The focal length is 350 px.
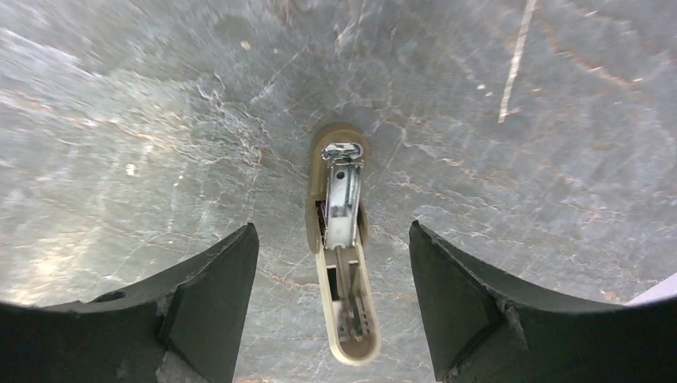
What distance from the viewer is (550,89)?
0.605ft

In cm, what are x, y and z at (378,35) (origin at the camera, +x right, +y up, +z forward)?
(1.8, 6.6, 14.5)

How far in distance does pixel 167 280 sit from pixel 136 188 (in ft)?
0.29

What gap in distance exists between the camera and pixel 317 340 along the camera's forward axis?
26.5cm

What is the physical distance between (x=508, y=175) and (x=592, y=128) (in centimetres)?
5.7

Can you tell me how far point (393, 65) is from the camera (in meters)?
0.15

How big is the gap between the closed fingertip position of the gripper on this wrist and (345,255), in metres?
0.03

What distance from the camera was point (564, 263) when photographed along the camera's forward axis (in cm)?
29.6

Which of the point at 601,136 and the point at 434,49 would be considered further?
the point at 601,136

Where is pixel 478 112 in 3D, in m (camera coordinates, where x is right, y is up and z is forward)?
(0.074, 0.042, 0.180)

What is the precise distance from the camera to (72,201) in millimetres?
152

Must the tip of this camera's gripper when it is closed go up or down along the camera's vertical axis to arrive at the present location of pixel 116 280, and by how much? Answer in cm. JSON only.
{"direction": "down", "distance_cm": 3.0}

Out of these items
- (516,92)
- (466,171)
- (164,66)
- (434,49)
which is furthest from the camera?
(466,171)

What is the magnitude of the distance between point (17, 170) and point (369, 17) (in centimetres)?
15.5

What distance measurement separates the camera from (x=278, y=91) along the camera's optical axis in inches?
5.80

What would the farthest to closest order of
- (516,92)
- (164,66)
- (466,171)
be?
1. (466,171)
2. (516,92)
3. (164,66)

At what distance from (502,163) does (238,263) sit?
0.17 metres

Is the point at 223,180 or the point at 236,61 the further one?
the point at 223,180

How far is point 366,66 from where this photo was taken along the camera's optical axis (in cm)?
15.1

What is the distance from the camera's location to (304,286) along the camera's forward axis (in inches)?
8.84

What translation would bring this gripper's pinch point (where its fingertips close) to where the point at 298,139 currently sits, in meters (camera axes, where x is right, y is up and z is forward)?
(-0.016, 0.042, 0.014)

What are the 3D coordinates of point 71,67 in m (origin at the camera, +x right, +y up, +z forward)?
(-0.096, 0.045, 0.123)

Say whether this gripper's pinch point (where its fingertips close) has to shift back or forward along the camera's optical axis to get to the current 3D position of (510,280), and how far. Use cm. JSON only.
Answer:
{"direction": "back", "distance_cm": 6.2}

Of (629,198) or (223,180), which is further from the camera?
(629,198)

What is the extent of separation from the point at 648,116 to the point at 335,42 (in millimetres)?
212

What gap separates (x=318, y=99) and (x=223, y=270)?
87 millimetres

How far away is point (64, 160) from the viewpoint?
0.14m
